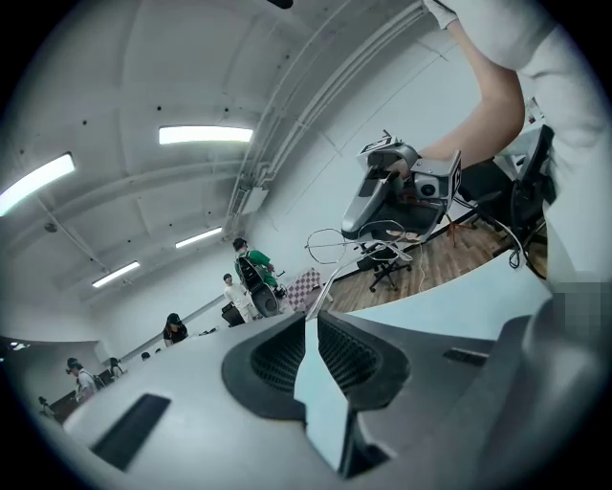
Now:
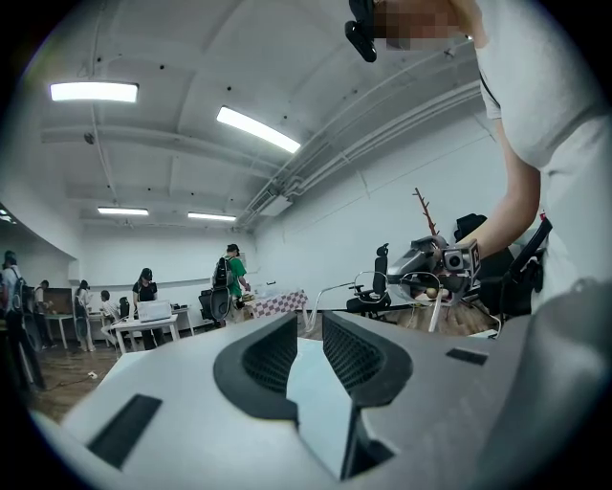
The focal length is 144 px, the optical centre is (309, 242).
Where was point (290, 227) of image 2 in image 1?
[276, 214]
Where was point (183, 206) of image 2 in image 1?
[167, 240]
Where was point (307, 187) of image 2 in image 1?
[276, 168]
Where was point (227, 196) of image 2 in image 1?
[204, 211]
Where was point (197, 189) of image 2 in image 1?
[172, 217]
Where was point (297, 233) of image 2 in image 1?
[286, 217]
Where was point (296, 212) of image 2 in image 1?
[277, 197]
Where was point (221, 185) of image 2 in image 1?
[193, 203]
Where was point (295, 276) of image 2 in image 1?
[300, 257]
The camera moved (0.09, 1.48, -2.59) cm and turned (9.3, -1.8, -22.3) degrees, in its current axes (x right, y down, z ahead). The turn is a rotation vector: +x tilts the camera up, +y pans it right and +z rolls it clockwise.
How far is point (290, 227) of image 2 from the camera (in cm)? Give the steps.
Match in image 1: (276, 214)
Lens distortion: small
Without the rotation = (276, 214) rotated by (-9.3, 1.8, 22.3) degrees = (290, 228)
Shift in y = 228 − 227 = 1 px, too small to triangulate
Depth ≈ 397.2 cm
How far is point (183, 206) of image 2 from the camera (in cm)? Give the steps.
Match in image 1: (167, 240)
Lens distortion: too large to triangulate
Depth ≈ 279.8 cm
